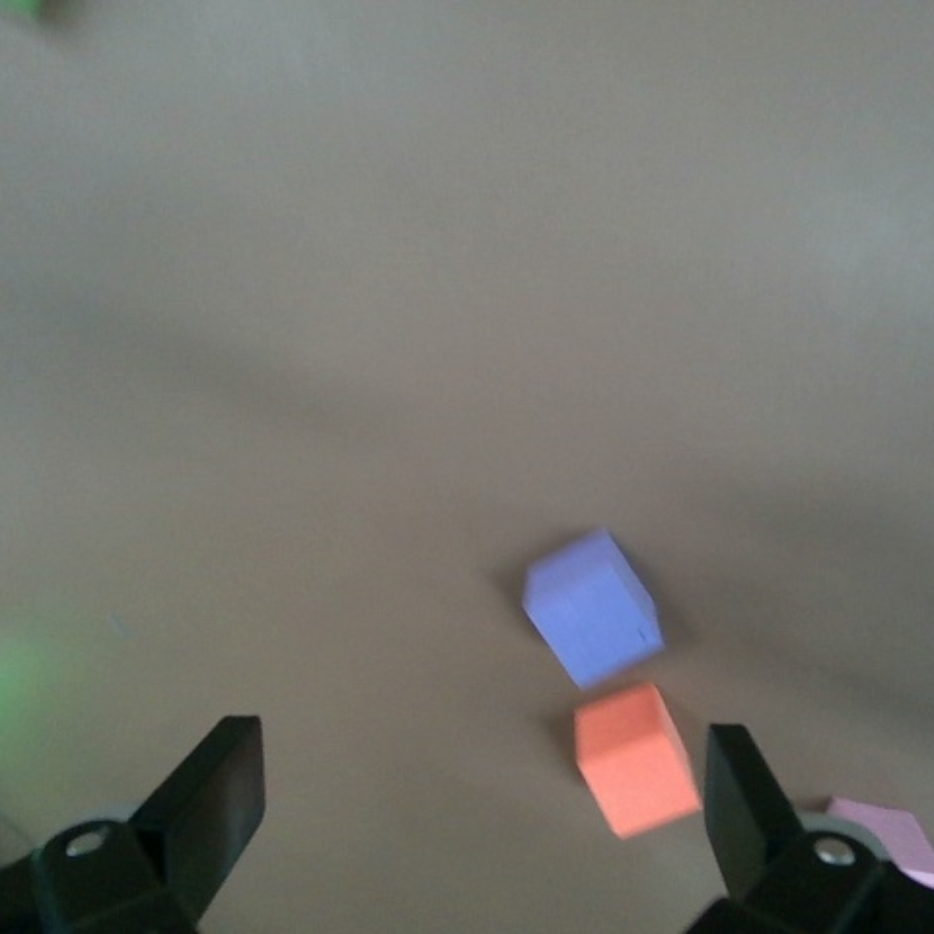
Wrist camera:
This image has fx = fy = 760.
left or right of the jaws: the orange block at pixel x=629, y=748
right

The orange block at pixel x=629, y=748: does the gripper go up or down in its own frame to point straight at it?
down

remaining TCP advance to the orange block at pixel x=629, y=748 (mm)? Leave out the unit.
286

